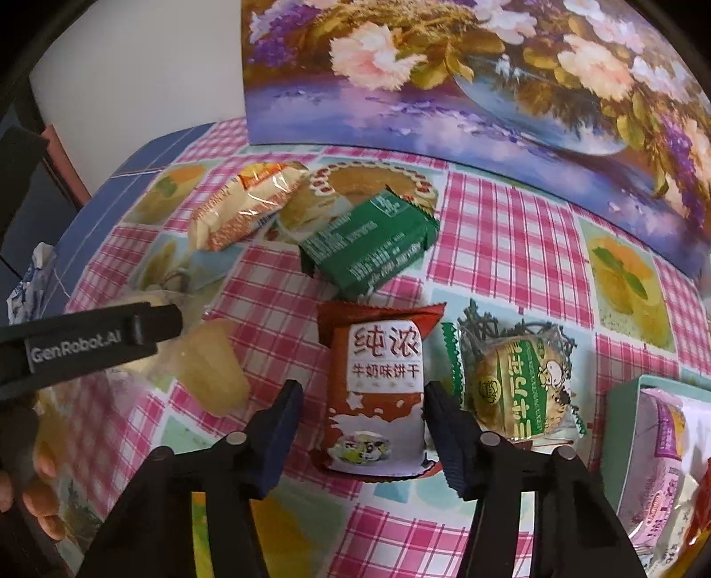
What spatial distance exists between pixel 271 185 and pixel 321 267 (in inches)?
3.48

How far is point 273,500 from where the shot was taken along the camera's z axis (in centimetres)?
10.5

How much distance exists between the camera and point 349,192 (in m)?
0.200

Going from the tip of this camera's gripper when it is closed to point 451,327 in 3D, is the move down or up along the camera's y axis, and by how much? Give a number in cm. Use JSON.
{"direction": "up", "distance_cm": 2.9}

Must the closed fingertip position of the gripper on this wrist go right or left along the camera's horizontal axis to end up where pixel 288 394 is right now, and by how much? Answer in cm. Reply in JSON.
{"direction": "left", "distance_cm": 2.9}

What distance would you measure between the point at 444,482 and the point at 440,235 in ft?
0.482

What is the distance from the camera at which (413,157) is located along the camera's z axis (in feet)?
0.732

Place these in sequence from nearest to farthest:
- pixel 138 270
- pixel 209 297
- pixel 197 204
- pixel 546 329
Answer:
pixel 546 329, pixel 209 297, pixel 138 270, pixel 197 204

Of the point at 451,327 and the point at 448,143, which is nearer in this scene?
the point at 451,327

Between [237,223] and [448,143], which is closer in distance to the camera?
[237,223]

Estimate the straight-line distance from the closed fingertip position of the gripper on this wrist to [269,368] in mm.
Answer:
51

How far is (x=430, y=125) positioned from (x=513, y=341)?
19.8cm

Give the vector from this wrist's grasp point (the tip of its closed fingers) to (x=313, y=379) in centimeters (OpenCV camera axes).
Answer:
(-2.5, -0.3, 0.5)

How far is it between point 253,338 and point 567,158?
11.38 inches

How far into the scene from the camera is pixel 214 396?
0.112 metres

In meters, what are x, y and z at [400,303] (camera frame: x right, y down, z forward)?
(0.022, -0.006, 0.151)

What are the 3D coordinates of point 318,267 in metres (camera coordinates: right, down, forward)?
(-0.021, -0.023, 0.137)

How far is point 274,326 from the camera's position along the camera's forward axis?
0.150 m

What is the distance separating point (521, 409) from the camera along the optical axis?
0.099 meters

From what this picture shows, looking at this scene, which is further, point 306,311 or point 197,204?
point 197,204

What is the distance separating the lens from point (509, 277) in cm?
15.3

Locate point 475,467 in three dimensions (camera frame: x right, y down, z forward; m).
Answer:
(0.031, 0.042, 0.061)

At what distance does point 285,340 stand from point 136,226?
0.254m

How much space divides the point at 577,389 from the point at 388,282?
0.432ft

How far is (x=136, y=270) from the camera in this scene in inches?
7.33

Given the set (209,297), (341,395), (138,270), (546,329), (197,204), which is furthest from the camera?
(197,204)

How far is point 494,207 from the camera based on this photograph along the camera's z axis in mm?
183
